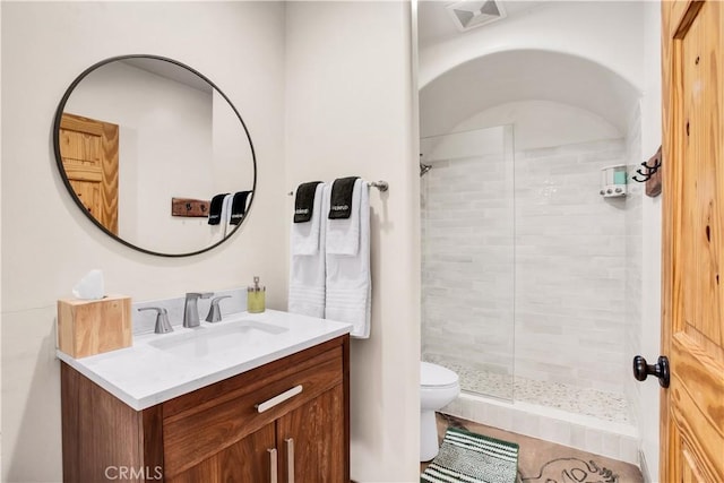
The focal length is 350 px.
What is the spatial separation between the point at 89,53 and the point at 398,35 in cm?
113

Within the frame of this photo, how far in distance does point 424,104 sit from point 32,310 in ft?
7.91

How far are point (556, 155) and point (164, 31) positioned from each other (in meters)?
2.49

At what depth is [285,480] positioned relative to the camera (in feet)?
3.46

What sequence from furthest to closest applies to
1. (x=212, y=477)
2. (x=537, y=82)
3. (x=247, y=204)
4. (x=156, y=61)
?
(x=537, y=82) > (x=247, y=204) > (x=156, y=61) > (x=212, y=477)

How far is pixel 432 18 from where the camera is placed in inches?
79.5

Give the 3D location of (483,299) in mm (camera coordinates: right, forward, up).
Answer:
(953, 2723, -452)

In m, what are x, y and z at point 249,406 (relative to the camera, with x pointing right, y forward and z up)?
(-0.31, 0.97, -0.46)

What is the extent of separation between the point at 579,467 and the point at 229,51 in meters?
2.64

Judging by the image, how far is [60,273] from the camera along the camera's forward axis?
3.58 ft

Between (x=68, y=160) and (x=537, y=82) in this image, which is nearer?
(x=68, y=160)

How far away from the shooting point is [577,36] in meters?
1.86

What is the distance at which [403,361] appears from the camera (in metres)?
1.45

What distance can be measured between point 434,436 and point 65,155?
2028 millimetres

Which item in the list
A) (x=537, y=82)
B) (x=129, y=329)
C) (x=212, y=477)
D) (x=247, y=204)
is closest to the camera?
(x=212, y=477)

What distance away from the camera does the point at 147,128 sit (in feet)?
4.33

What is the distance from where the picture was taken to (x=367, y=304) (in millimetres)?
1455

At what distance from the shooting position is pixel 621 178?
2.28 meters

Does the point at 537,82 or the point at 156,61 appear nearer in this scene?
the point at 156,61

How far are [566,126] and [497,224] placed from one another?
0.83 m

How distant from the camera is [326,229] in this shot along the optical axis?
1.54 metres

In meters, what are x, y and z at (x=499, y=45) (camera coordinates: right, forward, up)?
(0.80, 2.03, 1.14)

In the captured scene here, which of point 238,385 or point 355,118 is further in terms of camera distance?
point 355,118
